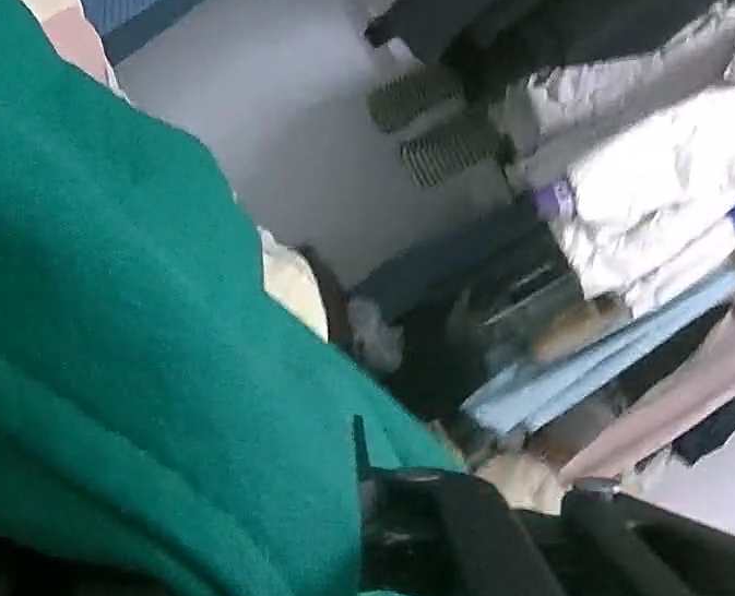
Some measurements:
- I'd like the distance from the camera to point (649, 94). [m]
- Approximately 1.71 m.
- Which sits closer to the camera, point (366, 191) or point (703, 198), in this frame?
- Point (703, 198).
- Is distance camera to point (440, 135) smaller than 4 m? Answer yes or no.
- Yes.
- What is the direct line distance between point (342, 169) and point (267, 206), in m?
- Approximately 0.27 m.
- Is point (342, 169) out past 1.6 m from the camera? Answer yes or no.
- Yes.
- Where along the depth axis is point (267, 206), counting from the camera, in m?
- Approximately 2.63 m.
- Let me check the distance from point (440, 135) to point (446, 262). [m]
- Approximately 0.69 m.
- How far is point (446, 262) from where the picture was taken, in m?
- Approximately 2.69 m.
